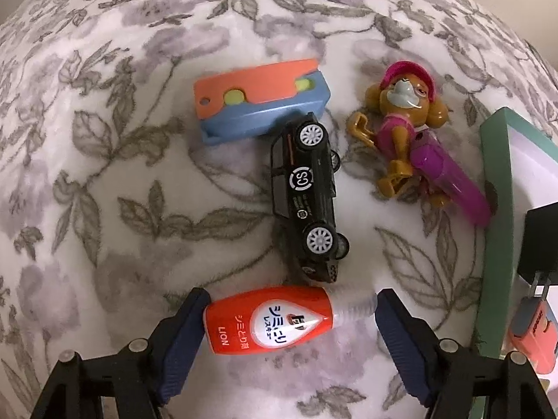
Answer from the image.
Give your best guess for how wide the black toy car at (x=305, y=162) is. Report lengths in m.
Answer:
Best guess: 0.026 m.
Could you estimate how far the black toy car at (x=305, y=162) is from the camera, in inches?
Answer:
It's roughly 4.1 in from the lens.
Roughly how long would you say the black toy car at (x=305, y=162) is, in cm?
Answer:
Around 6.8 cm, longest side.
